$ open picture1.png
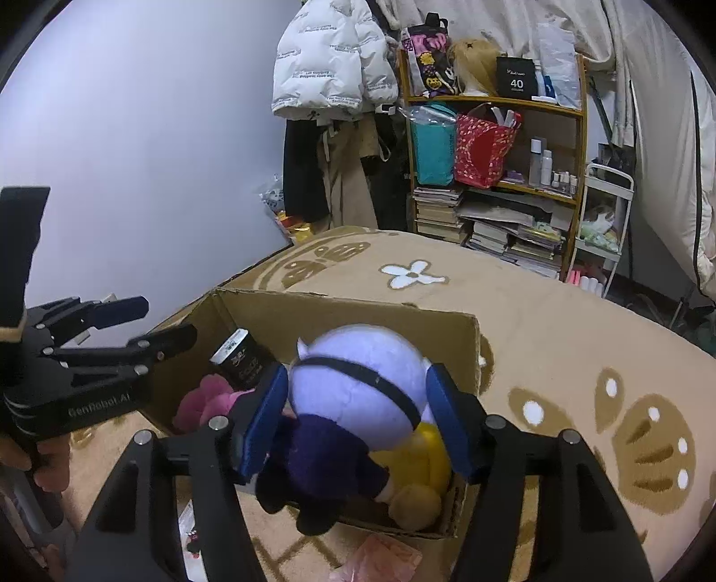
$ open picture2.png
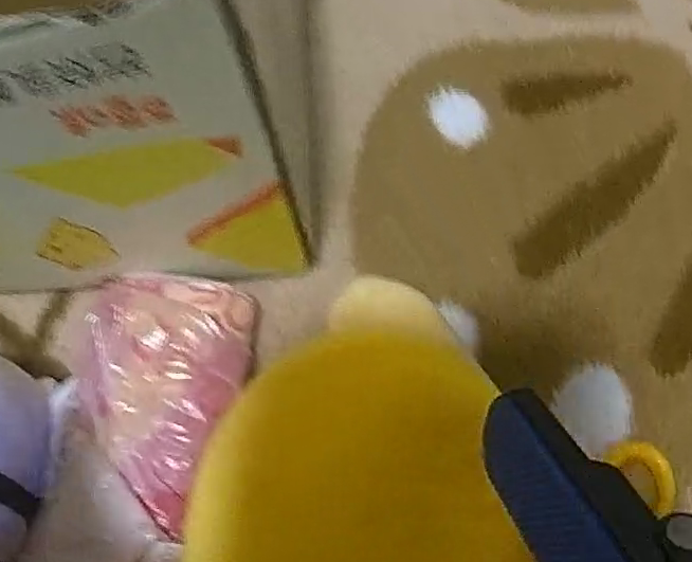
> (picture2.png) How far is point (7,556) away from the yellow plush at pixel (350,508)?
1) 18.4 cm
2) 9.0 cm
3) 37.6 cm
2) 9.0 cm
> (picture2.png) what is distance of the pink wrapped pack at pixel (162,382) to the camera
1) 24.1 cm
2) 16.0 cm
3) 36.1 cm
2) 16.0 cm
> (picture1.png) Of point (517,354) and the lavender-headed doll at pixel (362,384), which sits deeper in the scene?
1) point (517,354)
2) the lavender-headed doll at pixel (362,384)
1) point (517,354)
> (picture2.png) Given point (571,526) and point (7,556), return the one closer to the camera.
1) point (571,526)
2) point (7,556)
1) point (571,526)
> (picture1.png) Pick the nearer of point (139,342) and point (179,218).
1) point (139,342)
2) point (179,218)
1) point (139,342)
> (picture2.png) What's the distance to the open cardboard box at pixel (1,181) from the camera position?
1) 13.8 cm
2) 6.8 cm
1) 13.8 cm
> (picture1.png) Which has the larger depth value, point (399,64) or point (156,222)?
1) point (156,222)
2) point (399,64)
1) point (156,222)
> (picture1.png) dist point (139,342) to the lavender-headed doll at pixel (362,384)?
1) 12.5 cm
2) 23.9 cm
1) 12.5 cm
